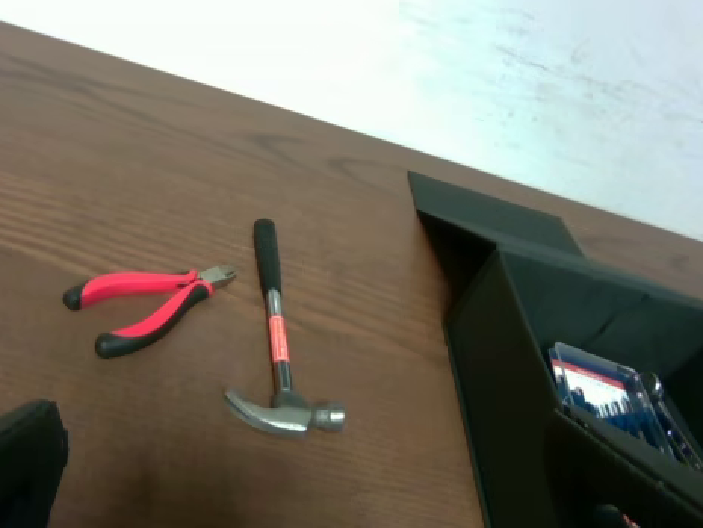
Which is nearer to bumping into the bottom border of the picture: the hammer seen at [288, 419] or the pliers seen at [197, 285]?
the hammer
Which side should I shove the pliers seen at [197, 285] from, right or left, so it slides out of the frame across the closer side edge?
right
